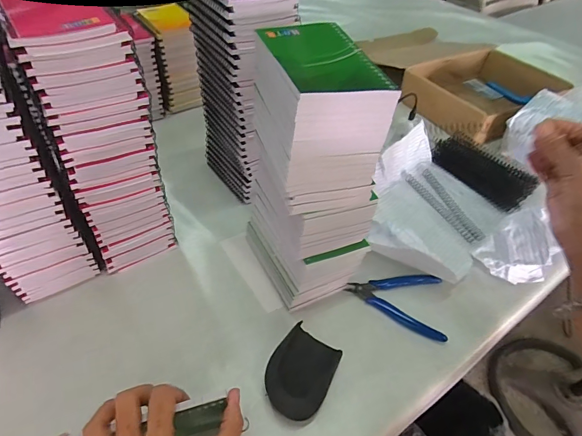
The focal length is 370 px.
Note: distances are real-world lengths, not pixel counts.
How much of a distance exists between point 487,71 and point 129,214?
2.874 feet

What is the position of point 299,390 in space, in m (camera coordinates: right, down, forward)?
(0.007, 0.170, 0.370)

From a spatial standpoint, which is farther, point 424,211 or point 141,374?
point 424,211

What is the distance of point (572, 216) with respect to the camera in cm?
35.3

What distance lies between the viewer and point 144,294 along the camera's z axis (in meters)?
0.459

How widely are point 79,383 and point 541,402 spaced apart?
1.276 meters

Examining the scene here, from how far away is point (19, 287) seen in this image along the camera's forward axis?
1.341 ft

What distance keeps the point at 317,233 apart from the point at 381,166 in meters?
0.264

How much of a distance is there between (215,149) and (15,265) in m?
0.312

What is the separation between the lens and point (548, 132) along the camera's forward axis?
1.260ft

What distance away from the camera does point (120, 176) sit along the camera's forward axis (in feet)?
1.306

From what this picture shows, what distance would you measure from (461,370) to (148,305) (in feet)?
1.220

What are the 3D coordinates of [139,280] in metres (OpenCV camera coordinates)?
(-0.196, 0.081, 0.473)

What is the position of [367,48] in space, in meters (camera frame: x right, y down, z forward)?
(0.198, -0.446, 0.990)

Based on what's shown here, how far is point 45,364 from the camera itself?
0.390 metres

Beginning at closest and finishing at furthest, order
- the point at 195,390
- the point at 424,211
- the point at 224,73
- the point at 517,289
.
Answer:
the point at 195,390 < the point at 224,73 < the point at 517,289 < the point at 424,211

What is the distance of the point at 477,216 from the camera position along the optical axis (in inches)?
22.76

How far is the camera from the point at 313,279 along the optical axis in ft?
1.358

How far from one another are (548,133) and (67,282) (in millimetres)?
557

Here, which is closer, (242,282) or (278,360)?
(278,360)

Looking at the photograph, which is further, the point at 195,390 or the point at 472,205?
the point at 472,205

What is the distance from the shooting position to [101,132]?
0.362 m

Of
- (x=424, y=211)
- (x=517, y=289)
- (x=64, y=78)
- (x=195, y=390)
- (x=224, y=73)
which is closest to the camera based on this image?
(x=64, y=78)
